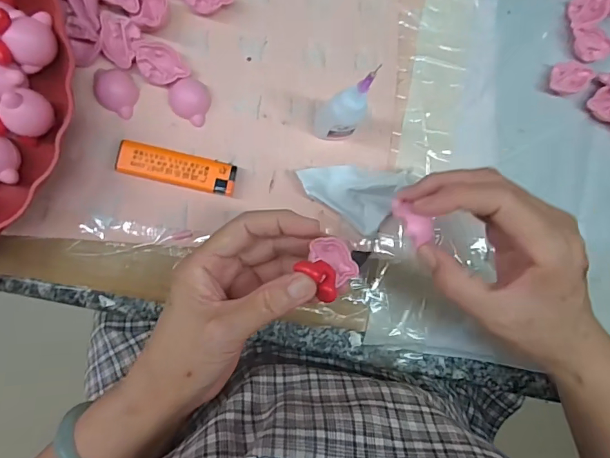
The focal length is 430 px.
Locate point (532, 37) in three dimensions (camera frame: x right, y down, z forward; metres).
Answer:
(0.190, -0.160, 0.356)

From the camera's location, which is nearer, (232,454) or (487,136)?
(232,454)

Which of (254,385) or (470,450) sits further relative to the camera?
(254,385)

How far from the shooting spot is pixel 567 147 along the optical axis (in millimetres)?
355

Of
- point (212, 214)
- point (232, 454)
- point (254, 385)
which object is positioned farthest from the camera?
point (212, 214)

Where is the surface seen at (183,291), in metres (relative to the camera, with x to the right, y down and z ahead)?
(-0.069, 0.035, 0.242)

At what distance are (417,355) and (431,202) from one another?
6.29 inches

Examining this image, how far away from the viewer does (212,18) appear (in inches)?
12.49

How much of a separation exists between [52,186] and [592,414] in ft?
1.250

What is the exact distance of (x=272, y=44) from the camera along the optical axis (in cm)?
32.4

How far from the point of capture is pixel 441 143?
33.7 centimetres

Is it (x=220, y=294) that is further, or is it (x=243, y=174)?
(x=243, y=174)

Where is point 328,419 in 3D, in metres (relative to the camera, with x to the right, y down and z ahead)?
(0.014, 0.110, 0.245)

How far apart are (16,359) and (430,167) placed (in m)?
1.787

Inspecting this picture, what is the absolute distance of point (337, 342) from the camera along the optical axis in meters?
0.329

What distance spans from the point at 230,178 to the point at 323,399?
162mm

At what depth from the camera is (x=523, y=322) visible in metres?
0.229

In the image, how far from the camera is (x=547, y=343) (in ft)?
0.767

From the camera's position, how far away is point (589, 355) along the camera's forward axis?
0.241 m

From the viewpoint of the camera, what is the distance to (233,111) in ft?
1.034

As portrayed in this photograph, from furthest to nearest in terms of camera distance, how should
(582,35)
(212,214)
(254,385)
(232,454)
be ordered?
(582,35) → (212,214) → (254,385) → (232,454)

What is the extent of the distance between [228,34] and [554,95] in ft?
0.876

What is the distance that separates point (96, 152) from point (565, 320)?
31.3 cm
